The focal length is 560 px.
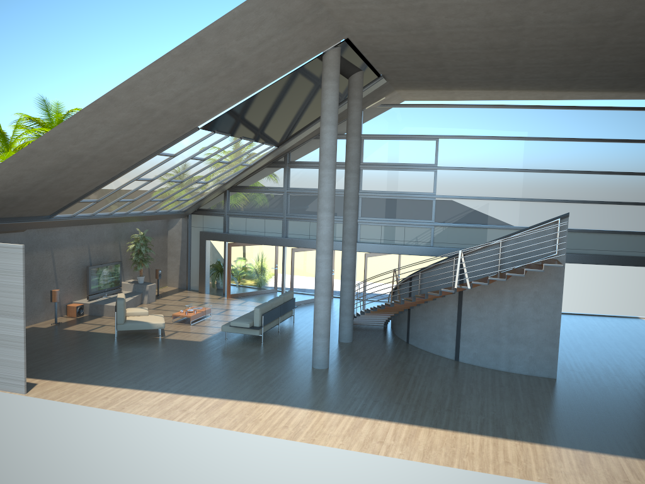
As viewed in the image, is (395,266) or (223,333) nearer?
(223,333)

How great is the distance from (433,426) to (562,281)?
4.73 meters

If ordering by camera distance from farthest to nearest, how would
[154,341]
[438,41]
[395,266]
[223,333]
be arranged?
[395,266] > [223,333] > [154,341] > [438,41]

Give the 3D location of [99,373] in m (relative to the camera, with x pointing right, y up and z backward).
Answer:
(-4.62, -2.72, -11.55)

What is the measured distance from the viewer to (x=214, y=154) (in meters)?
15.1

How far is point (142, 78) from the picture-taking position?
931 cm

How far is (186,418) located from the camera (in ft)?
31.1

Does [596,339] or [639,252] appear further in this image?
[639,252]

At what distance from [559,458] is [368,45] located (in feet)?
29.1

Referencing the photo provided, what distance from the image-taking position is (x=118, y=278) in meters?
18.1

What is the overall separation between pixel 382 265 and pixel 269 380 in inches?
319

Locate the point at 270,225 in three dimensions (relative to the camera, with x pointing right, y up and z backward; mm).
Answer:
(-1804, 579, -19392)

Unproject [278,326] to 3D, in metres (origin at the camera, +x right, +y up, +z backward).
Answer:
(-1.28, -2.42, -16.05)

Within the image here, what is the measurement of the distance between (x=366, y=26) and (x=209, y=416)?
307 inches

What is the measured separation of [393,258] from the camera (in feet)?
63.1

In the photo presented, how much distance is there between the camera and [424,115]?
57.5ft

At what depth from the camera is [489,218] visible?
17.4m

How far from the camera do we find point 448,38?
11486mm

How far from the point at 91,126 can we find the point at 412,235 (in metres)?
10.7

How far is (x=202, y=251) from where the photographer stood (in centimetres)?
2039

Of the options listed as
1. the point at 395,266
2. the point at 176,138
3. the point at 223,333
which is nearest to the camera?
the point at 176,138

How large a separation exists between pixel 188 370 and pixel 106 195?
5352 mm

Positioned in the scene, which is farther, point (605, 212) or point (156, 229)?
point (156, 229)
